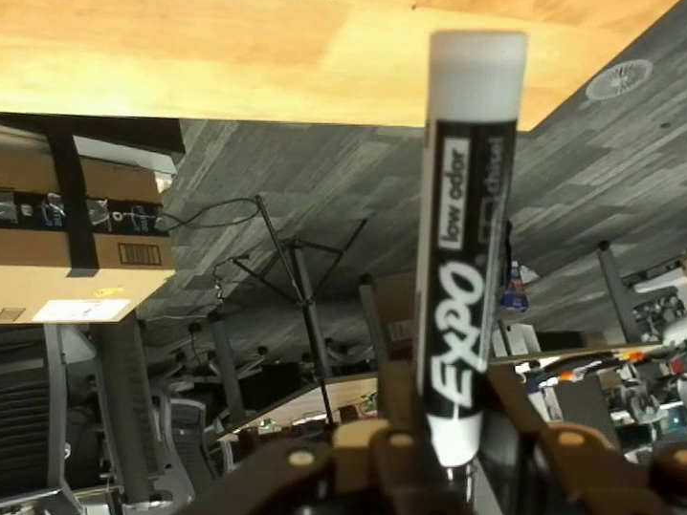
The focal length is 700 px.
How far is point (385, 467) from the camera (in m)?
0.12
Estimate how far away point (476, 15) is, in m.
0.51
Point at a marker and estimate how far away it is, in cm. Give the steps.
Location: (476, 65)
Edge pixels: (419, 244), (500, 251)
Size in the image = sqrt((500 - 419)^2 + (251 - 244)^2) = 81 px
Physical size: about 1.6 cm
Distance from the camera = focal length * physical size / size in the image = 700 * 1.6 / 81 = 13.8 cm
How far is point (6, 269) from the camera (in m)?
1.00
